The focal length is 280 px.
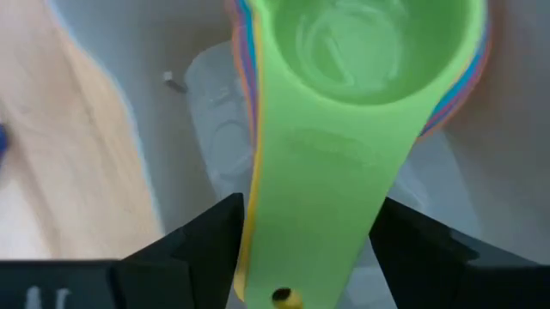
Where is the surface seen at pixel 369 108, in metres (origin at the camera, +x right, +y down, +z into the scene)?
(0.024, -0.012, 0.072)

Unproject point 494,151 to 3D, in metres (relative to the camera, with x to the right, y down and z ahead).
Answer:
(0.095, -0.002, 0.120)

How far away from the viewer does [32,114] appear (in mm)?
159

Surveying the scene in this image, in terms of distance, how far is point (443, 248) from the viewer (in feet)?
0.207

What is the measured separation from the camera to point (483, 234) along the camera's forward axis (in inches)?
5.28

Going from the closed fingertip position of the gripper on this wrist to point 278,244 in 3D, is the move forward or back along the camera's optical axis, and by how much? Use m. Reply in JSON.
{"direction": "back", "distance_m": 0.027}

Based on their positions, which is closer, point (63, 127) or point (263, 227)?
point (263, 227)

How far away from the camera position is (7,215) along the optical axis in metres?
0.156

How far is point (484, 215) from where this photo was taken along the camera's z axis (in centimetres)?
13.3

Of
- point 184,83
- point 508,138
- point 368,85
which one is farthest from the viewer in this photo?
point 184,83

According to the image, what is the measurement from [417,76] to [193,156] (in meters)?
0.109

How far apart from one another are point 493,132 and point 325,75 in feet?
0.284

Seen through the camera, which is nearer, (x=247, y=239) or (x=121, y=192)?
(x=247, y=239)

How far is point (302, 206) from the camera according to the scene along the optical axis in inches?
3.12

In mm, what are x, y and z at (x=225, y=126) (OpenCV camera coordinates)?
(-27, -16, 148)

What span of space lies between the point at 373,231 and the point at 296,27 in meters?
0.073

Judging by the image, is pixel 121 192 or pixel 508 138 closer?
pixel 508 138

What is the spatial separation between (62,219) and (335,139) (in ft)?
0.532

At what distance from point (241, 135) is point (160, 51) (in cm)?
5.4

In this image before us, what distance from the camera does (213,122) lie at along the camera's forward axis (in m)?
0.149

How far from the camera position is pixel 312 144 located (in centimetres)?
7.5

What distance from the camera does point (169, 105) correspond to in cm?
13.0

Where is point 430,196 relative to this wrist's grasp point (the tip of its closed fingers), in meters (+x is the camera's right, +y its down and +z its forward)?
(0.066, 0.001, 0.029)

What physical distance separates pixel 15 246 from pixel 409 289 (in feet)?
0.655

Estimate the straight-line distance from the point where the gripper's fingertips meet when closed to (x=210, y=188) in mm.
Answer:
59

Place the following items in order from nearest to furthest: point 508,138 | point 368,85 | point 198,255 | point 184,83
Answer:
1. point 198,255
2. point 368,85
3. point 508,138
4. point 184,83

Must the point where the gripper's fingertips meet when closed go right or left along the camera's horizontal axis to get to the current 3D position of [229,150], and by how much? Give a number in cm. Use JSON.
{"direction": "left", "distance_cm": 3.6}
